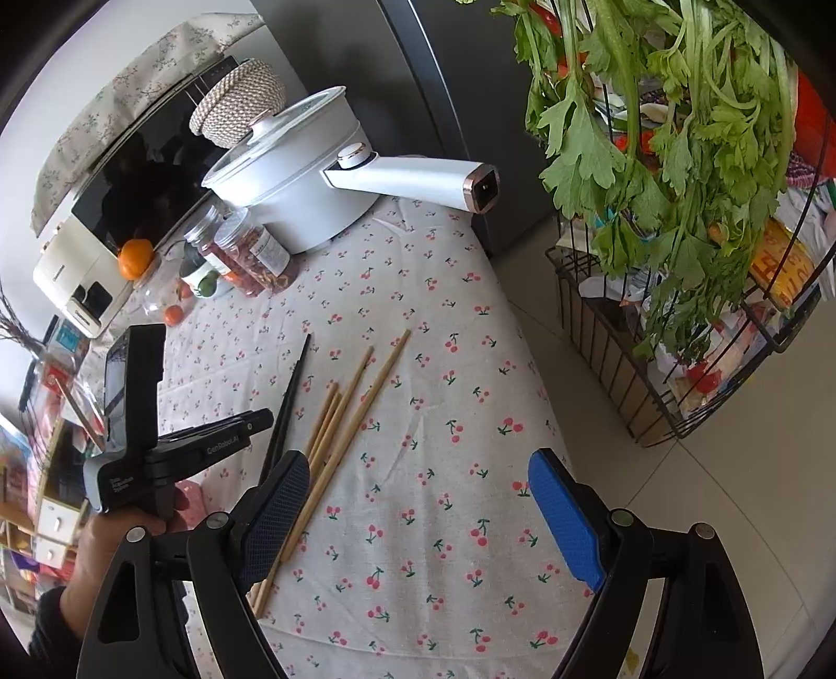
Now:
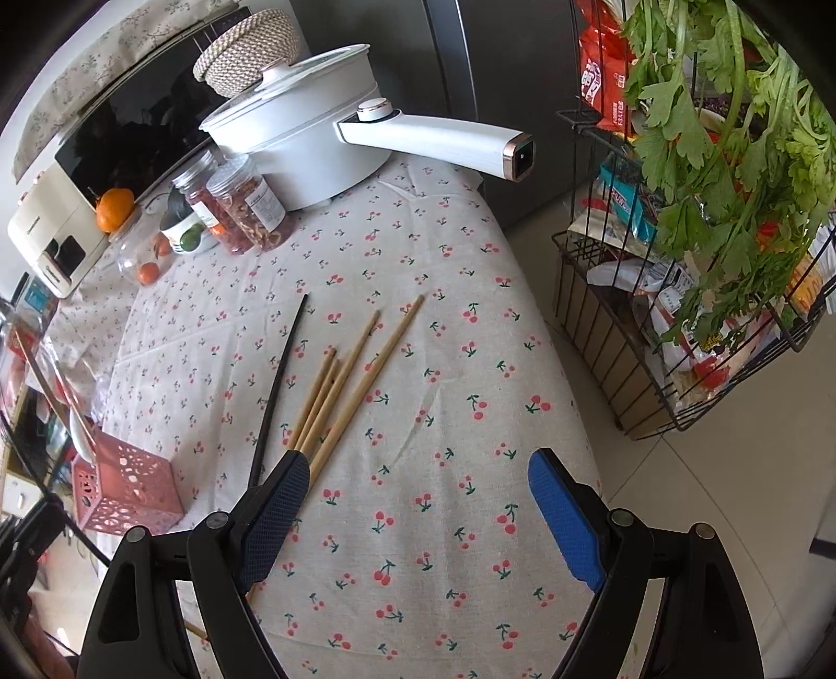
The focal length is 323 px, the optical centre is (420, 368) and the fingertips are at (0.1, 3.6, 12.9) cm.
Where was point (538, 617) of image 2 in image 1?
[510, 624]
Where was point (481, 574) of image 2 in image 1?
[456, 582]
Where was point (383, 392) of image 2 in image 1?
[376, 420]
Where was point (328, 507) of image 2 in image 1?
[330, 521]
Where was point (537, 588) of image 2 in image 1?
[508, 597]
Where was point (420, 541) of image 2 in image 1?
[405, 551]
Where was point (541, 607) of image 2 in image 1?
[512, 614]
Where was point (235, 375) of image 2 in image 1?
[254, 409]
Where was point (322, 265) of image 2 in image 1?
[324, 305]
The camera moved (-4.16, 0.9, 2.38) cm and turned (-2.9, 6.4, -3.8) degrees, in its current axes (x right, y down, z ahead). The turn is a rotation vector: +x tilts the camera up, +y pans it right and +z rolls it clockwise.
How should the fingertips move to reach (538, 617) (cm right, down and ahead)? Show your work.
Match in image 1: (510, 624)
Lens distortion: too large to triangulate
Depth by eye ≈ 13.9 cm
Right of the camera ≈ 7.0 cm
Down from the camera ≈ 14.8 cm
From the fingertips = (right, down, depth) − fingertips = (7.0, 14.8, 13.9) − (0.1, 3.6, 12.9) = (6.9, 11.2, 1.0) cm
Is that point where the fingertips would close? no
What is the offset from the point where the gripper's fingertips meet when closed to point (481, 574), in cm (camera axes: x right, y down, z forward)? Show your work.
Match in image 1: (456, 582)
Lens distortion: too large to triangulate
Depth by eye ≈ 16.2 cm
Right of the camera ≈ 3.6 cm
Down from the camera ≈ 12.4 cm
From the fingertips = (right, down, depth) − fingertips = (3.6, 12.4, 16.2) − (0.1, 3.6, 12.9) = (3.5, 8.8, 3.3) cm
Is that point where the fingertips would close? no
